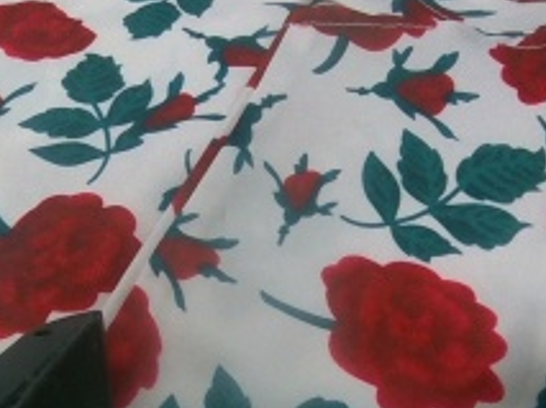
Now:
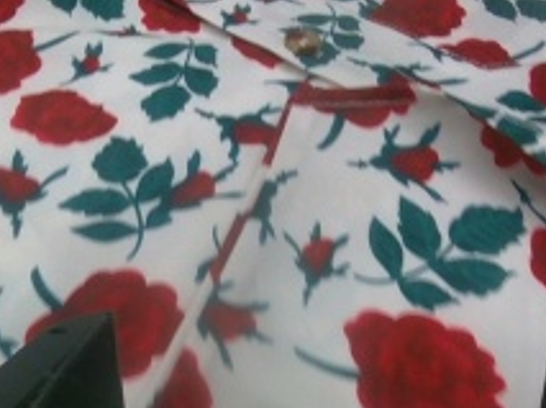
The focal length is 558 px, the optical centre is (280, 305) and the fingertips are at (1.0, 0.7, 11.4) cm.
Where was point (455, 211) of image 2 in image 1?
[466, 151]
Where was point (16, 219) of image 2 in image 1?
out of view
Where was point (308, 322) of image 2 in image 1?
[281, 263]
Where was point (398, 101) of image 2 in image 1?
[413, 24]
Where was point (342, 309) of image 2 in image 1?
[322, 251]
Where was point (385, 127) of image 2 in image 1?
[395, 49]
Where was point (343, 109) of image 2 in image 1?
[348, 29]
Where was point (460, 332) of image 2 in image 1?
[457, 286]
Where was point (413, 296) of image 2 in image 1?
[407, 243]
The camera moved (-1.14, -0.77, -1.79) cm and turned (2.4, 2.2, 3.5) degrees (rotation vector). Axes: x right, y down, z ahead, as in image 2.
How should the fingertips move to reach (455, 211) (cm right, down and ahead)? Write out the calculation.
Match in image 1: (466, 151)
Lens distortion: small
Corrected for the turn = (466, 151) rotated by (-2.4, -2.2, -3.5) degrees = (432, 167)
Shift in y = 167 - 211 = -44 px
Pixels from centre = 167 - 305 = -138 px
Depth = (focal length * move down - pixels from centre * move ahead) / shift = (558 * (-0.77) - (-138) * (-1.79)) / (-44) = (-429.66 - 247.02) / (-44) = -676.68 / (-44) = 15.4 cm
Right of the camera = (x - centre x) * depth / focal length = (455 - 280) * 15.4 / 558 = 4.8 cm
Down from the camera = (y - centre y) * depth / focal length = (211 - 305) * 15.4 / 558 = -2.6 cm
From the fingertips = (right, down, depth) - fingertips = (4.8, -2.6, 15.4) - (1.0, 0.7, 11.4) = (3.8, -3.3, 4.0) cm
Would closing now pinch that exact spot? no
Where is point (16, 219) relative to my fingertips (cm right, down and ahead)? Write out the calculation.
Match in image 1: out of view, so can't triangulate
Depth ~ 15.2 cm
Right of the camera = (x - centre x) * depth / focal length = (16 - 280) * 15.2 / 558 = -7.2 cm
Down from the camera = (y - centre y) * depth / focal length = (219 - 305) * 15.2 / 558 = -2.3 cm
From the fingertips = (right, down, depth) - fingertips = (-7.2, -2.3, 15.2) - (1.0, 0.7, 11.4) = (-8.2, -3.0, 3.8) cm
Would closing now pinch that exact spot? no
